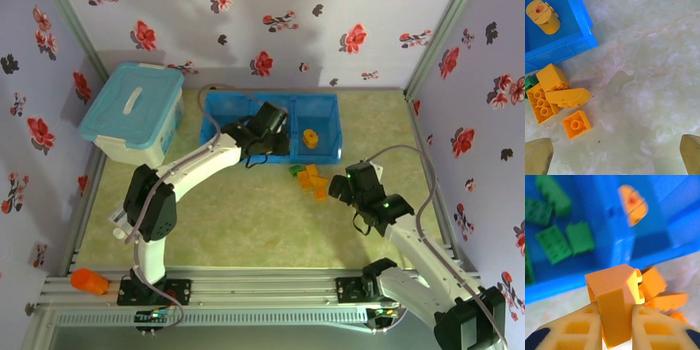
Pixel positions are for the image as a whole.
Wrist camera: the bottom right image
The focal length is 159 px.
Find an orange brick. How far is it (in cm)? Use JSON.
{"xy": [613, 295], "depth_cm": 7.7}
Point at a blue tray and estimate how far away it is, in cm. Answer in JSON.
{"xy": [607, 243], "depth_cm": 18.2}
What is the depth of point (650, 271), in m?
0.251
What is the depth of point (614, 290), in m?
0.077
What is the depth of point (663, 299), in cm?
24.7
